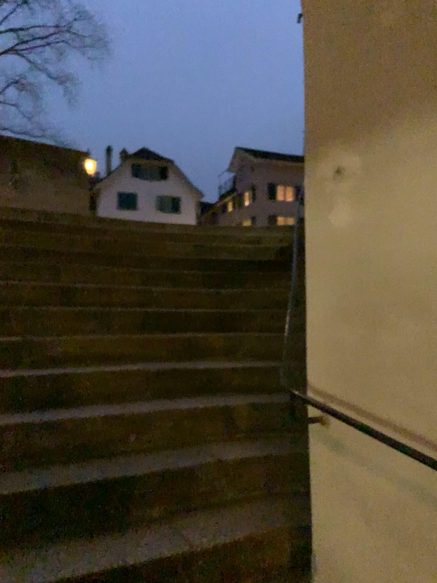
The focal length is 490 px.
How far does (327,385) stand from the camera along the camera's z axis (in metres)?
1.61

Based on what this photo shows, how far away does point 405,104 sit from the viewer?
4.55 ft

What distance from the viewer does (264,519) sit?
1985 mm

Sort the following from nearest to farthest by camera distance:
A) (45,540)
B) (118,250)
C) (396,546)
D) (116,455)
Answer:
(396,546)
(45,540)
(116,455)
(118,250)

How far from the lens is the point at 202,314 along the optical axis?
3691 millimetres

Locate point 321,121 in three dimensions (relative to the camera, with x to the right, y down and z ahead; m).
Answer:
(0.36, -0.57, 1.69)

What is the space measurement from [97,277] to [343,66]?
2.83 metres

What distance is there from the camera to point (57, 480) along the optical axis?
188 cm

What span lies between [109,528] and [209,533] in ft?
1.24

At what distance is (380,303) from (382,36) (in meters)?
0.79

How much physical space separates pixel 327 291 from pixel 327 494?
660 mm

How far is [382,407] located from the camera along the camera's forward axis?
1.42 metres

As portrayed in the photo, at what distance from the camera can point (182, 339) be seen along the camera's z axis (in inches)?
130

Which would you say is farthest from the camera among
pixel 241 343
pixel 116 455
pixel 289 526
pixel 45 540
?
pixel 241 343

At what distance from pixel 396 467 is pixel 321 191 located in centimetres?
90

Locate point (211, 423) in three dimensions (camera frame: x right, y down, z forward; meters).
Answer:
(-0.03, 0.71, 2.51)

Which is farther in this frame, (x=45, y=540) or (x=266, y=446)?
(x=266, y=446)

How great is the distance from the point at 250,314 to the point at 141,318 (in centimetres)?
84

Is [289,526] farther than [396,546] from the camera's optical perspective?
Yes

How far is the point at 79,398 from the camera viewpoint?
246 cm

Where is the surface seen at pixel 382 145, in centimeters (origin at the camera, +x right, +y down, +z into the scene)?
(49, -41, 145)

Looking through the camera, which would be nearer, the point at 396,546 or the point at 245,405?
the point at 396,546

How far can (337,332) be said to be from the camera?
5.21 ft
